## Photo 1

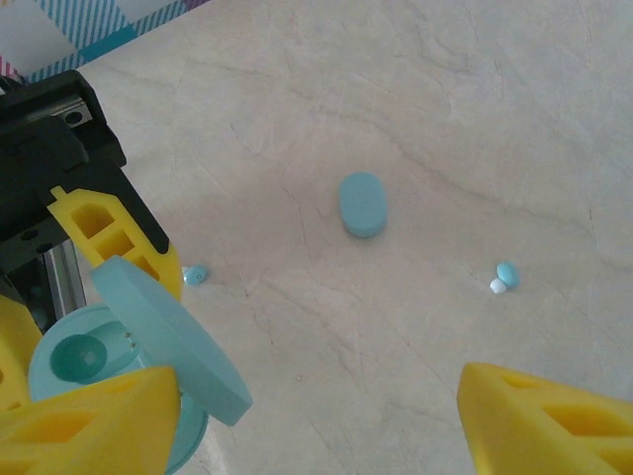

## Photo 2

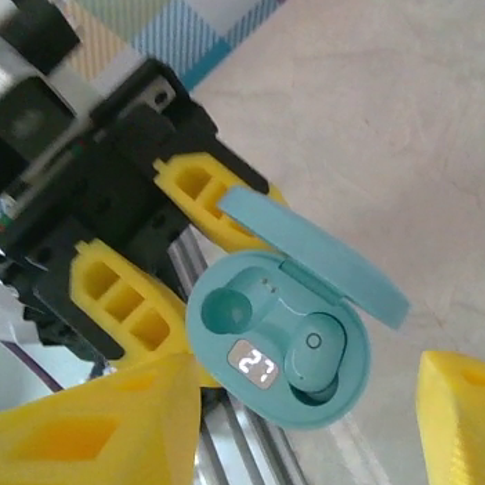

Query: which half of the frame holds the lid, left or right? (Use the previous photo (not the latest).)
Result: Left.
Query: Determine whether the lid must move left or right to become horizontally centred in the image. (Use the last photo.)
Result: Left.
